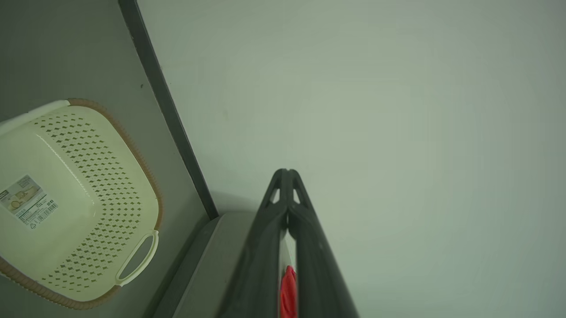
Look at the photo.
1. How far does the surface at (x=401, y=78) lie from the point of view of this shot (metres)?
In camera coordinates, the surface at (x=401, y=78) has a depth of 0.449 metres.
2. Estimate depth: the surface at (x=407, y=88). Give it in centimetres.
The depth of the surface at (x=407, y=88) is 45.7 centimetres.
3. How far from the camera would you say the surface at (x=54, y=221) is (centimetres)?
In this image, the depth of the surface at (x=54, y=221) is roughly 36.4 centimetres.
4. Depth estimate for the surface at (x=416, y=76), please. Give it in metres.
Measured from the camera, the surface at (x=416, y=76) is 0.443 metres away.
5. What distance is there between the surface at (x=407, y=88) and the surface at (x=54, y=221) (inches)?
The surface at (x=407, y=88) and the surface at (x=54, y=221) are 29.0 inches apart.
